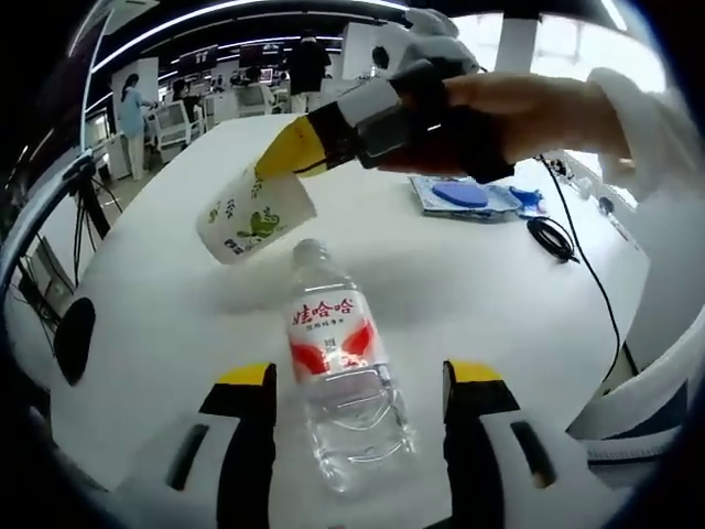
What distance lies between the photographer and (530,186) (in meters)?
0.549

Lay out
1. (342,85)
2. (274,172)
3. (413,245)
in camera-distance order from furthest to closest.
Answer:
(342,85), (413,245), (274,172)

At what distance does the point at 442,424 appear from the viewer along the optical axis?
0.124 metres

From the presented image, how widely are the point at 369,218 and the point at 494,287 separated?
6.66 inches

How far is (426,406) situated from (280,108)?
3.112 metres

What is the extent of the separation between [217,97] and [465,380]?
569.2 cm

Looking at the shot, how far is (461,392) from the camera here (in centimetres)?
7.8

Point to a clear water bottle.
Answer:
(340, 375)

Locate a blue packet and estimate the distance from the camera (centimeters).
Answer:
(468,198), 33.7 centimeters

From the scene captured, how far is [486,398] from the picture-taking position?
0.070 meters

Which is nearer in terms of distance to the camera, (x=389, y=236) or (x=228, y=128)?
(x=389, y=236)

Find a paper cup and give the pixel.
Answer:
(256, 215)

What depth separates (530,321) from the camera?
0.636 ft

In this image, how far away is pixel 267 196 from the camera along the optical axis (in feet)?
0.453

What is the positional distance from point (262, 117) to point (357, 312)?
100.1cm

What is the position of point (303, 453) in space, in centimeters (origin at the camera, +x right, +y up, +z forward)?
(-3.5, -11.8, 10.4)

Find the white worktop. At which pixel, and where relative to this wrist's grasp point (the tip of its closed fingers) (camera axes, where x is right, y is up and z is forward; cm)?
(463, 285), offset (10.8, 2.6, 9.7)

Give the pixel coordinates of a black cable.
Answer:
[567, 248]

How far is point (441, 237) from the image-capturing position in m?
0.276

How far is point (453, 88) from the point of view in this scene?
103mm

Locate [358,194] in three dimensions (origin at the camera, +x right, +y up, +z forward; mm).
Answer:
(-2, 97, 327)

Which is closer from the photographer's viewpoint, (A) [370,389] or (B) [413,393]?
(A) [370,389]
